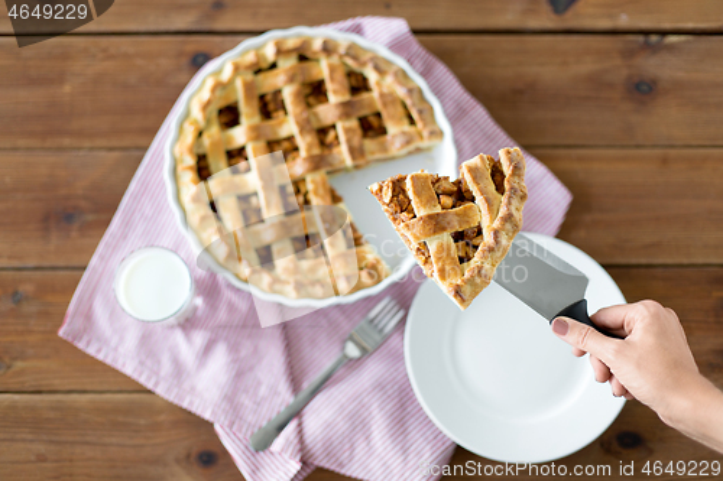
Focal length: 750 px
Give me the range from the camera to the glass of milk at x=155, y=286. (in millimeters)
713

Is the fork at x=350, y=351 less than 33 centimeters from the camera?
no

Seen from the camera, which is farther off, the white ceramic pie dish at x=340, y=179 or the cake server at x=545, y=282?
white ceramic pie dish

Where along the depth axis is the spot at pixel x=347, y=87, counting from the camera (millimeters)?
719

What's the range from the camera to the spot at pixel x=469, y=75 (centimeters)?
76.8

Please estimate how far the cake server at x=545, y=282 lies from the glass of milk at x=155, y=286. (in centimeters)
36.1

